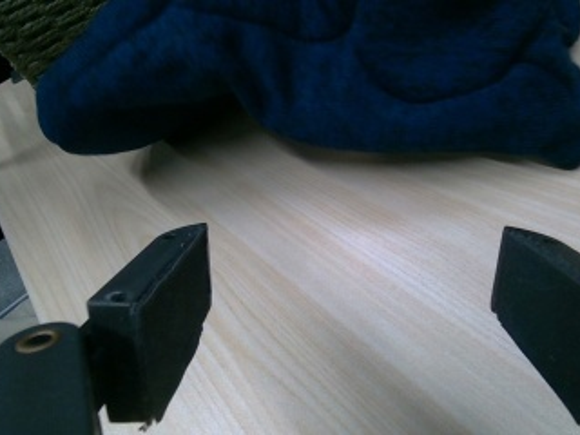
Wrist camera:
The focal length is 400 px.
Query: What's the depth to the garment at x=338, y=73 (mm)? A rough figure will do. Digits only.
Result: 199
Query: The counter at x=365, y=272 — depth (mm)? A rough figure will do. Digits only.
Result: 176
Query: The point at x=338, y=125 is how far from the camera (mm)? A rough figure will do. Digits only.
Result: 203
